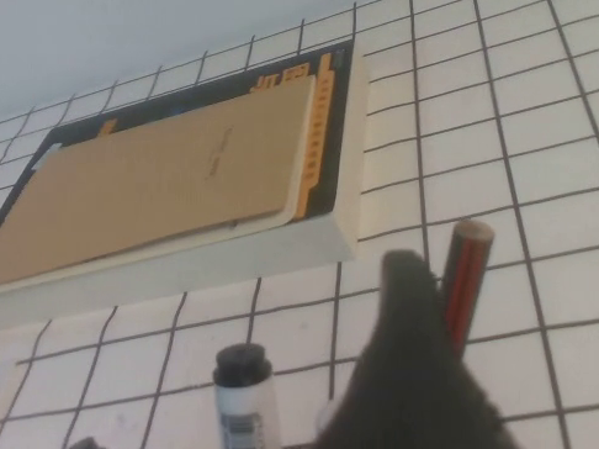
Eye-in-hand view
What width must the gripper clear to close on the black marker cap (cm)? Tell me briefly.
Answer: I'd estimate 1.3 cm.
